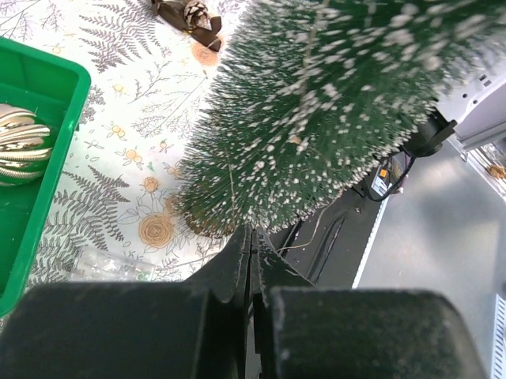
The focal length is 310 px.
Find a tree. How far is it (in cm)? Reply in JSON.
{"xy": [319, 79], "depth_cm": 9.7}
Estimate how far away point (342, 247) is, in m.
0.481
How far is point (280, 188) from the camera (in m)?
0.162
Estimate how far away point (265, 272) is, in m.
0.087
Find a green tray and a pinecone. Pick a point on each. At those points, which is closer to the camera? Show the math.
Green tray: pixel (43, 83), depth ≈ 32.8 cm
Pinecone: pixel (199, 13), depth ≈ 45.7 cm
Comparison: 32.8 < 45.7
Answer: green tray
